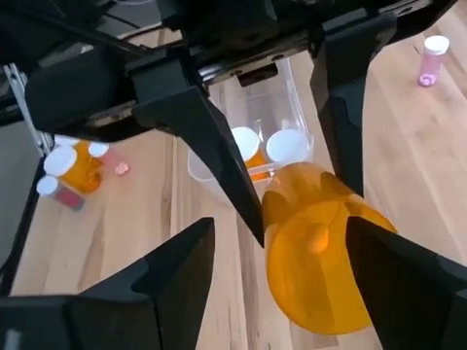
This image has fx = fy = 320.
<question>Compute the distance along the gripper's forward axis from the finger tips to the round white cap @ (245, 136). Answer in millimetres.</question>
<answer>256</answer>
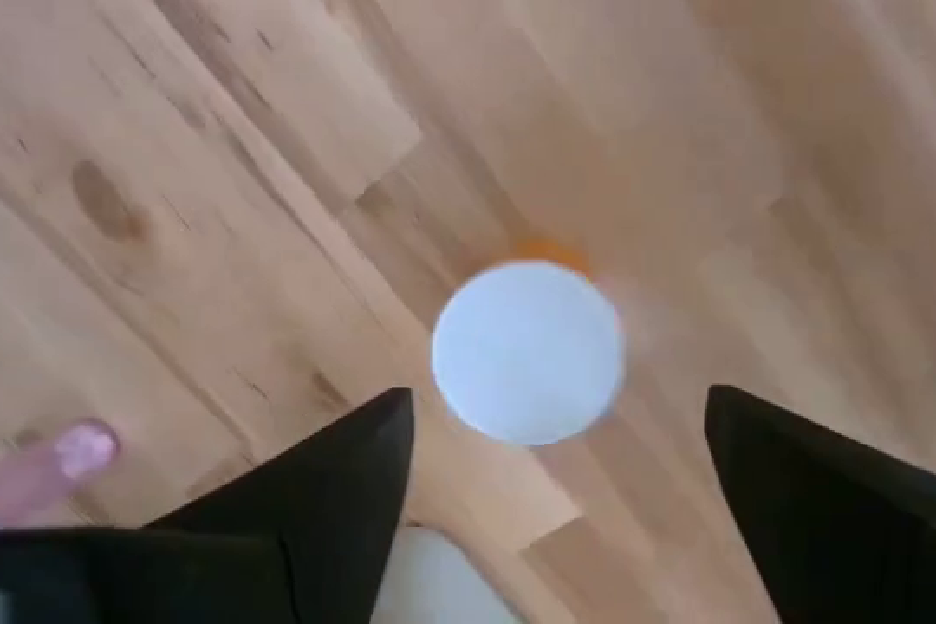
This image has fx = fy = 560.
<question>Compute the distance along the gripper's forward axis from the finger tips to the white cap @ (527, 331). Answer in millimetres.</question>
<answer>17</answer>
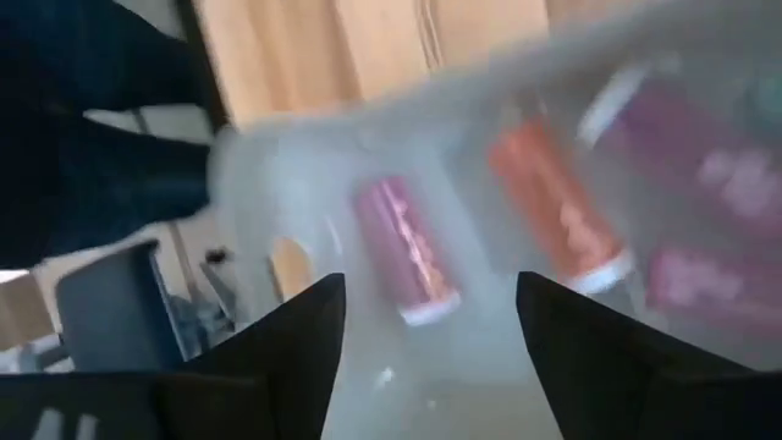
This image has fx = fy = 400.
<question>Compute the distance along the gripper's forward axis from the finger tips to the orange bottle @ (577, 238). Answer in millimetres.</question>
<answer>45</answer>
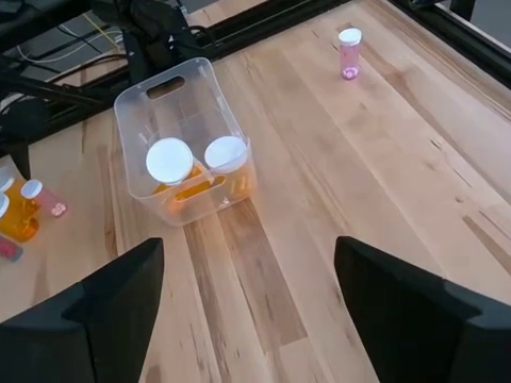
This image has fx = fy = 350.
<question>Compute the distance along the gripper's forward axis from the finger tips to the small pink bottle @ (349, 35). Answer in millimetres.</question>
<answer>378</answer>
